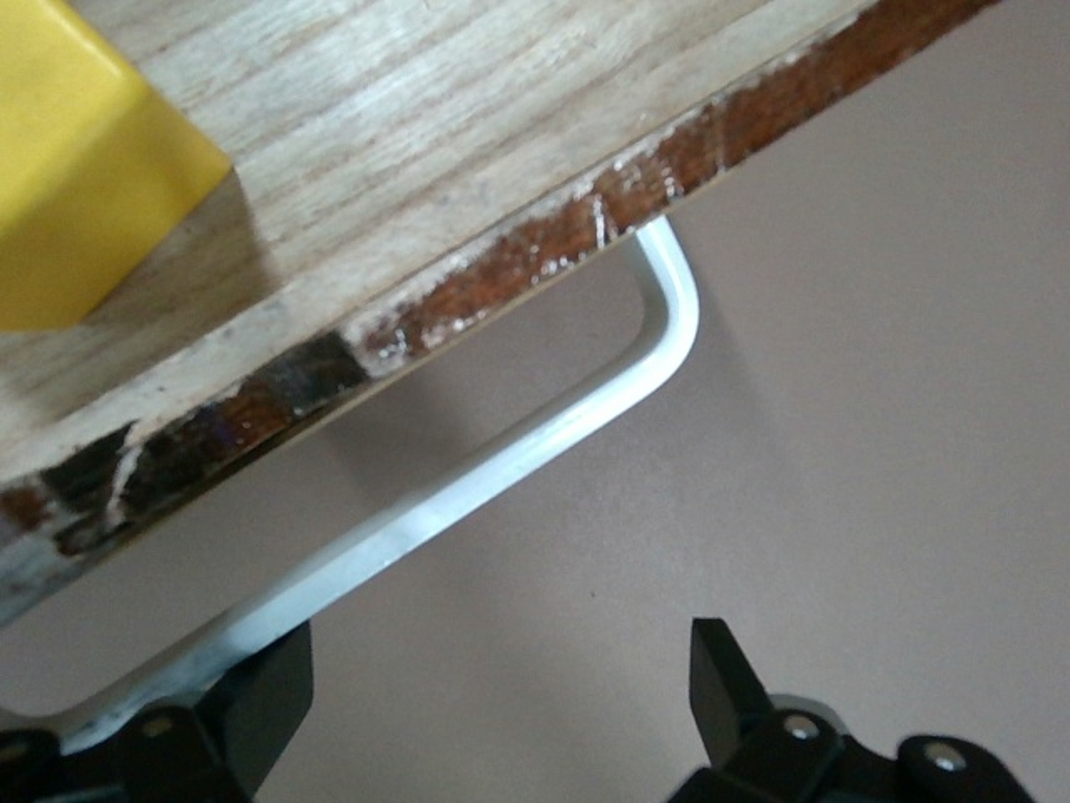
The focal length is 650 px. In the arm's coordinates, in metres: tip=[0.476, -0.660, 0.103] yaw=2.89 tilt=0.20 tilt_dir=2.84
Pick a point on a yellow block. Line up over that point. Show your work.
Yellow block: pixel (106, 166)
Going straight down, the gripper lands at: (463, 533)
Error right in the image ≈ -0.062 m
Error up in the image ≈ 0.106 m
Image right, in the arm's axes = (cos(yaw), sin(yaw)) = (cos(2.89), sin(2.89)) = (-0.969, 0.249)
Image up, in the arm's axes = (-sin(yaw), cos(yaw)) = (-0.249, -0.969)
Move = error right × image right + error up × image up = -0.062 × (-0.969, 0.249) + 0.106 × (-0.249, -0.969) = (0.034, -0.118) m
Target = tip + move = (0.476, -0.660) + (0.034, -0.118) = (0.510, -0.778) m
Length of the move = √(0.034² + (-0.118)²) = 0.123 m
Lined up to begin with (within 0.02 m)? 0.123 ≥ 0.02, so no
